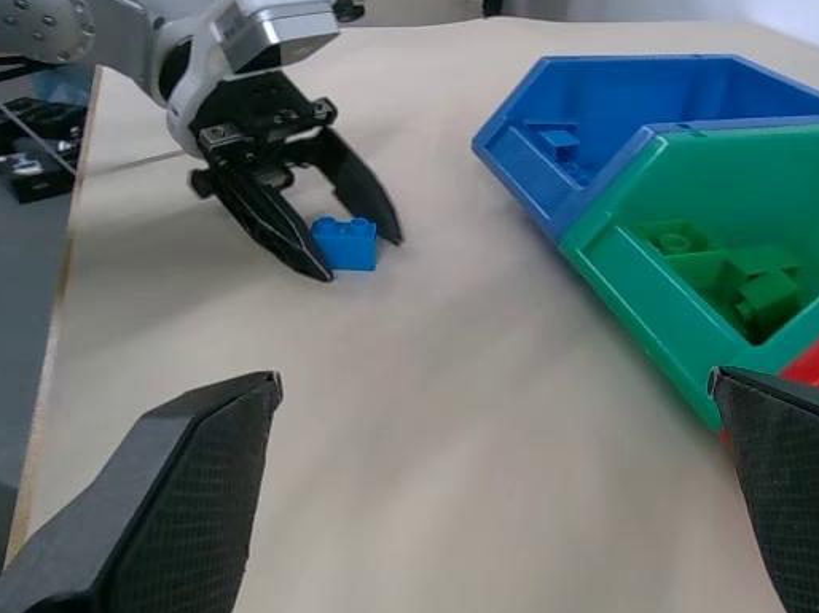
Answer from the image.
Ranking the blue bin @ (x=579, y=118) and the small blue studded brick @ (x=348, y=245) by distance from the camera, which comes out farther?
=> The blue bin.
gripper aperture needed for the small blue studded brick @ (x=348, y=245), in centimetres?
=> roughly 2.8 cm
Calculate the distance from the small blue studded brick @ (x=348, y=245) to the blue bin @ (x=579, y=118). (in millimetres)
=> Best guess: 169 mm.
